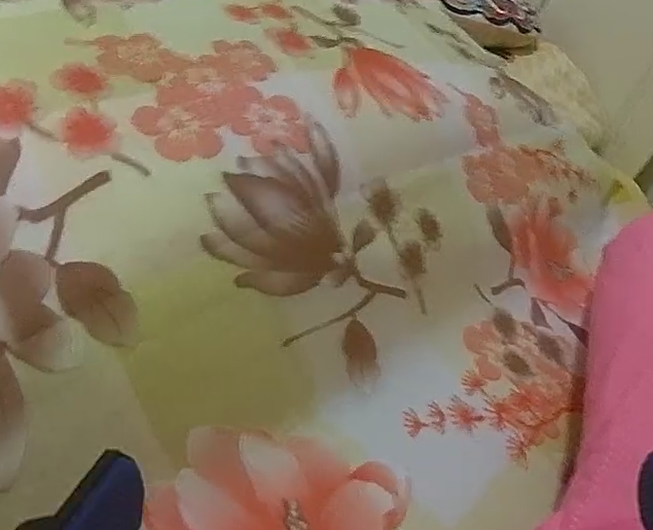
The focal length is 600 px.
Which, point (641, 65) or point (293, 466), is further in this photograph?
point (641, 65)

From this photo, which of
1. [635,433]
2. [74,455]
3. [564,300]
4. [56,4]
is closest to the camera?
[74,455]

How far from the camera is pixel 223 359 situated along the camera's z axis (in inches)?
6.40

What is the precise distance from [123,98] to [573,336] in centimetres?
22.0

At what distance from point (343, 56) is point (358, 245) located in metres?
0.095

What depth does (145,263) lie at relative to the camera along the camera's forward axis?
0.157 metres

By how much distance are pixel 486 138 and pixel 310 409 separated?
17.8 centimetres

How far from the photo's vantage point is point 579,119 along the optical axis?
83.9cm

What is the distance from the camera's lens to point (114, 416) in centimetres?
13.8

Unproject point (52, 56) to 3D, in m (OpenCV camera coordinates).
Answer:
(-0.090, -0.068, 0.175)

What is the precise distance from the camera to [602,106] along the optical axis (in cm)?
93.7

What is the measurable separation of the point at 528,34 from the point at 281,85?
72.6 centimetres

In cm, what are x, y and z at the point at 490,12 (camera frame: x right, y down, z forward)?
(21.7, -34.9, 75.7)

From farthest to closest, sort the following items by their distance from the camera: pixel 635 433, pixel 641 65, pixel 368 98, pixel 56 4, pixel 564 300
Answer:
pixel 641 65 → pixel 564 300 → pixel 368 98 → pixel 56 4 → pixel 635 433

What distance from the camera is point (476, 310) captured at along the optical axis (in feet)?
0.795

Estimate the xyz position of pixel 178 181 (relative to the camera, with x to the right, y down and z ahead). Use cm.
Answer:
(-4.3, -2.5, 17.3)

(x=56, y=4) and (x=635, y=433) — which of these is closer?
(x=635, y=433)

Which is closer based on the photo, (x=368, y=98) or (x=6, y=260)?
(x=6, y=260)

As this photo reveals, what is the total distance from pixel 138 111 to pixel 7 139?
4.4cm

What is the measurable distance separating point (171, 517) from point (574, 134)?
1.076 ft

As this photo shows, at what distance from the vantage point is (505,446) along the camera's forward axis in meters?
0.203

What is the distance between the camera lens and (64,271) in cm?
14.2

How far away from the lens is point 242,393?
0.163 metres
